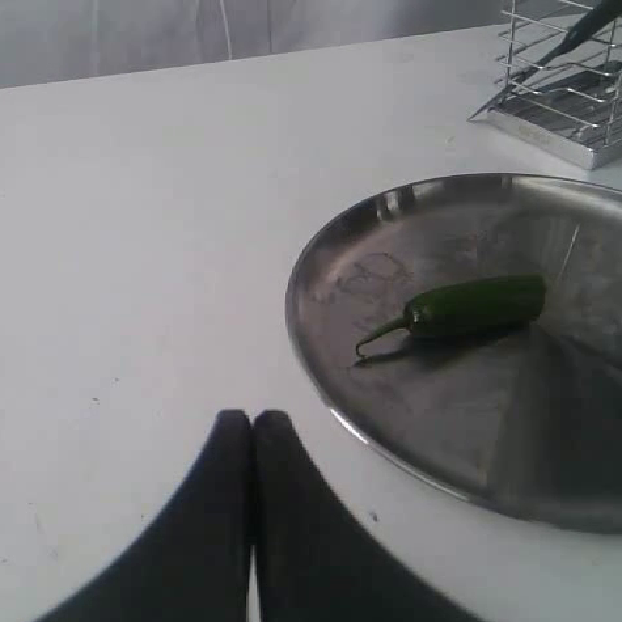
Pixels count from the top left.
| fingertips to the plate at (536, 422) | 8 inches |
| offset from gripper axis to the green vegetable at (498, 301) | right: 5 inches and down: 2 inches |
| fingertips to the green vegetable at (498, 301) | 10 inches |
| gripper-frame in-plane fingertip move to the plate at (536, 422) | right: 5 inches and down: 3 inches |
